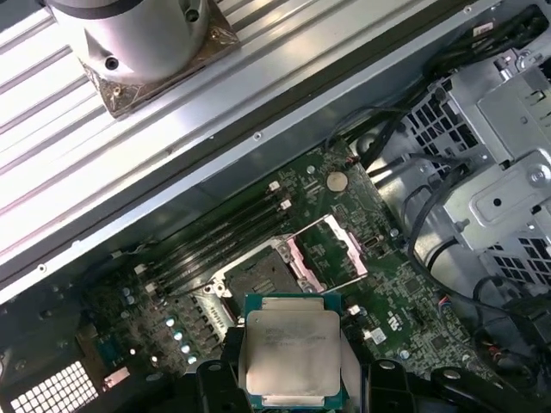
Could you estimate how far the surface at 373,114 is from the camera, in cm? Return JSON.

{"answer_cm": 34.8}

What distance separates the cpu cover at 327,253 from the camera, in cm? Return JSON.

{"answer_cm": 32.9}

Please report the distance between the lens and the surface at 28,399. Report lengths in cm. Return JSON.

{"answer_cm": 22.9}

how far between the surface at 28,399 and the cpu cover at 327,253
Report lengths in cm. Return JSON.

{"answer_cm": 25.5}

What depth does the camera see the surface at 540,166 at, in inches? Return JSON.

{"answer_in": 9.8}

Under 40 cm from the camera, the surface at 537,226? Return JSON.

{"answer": true}

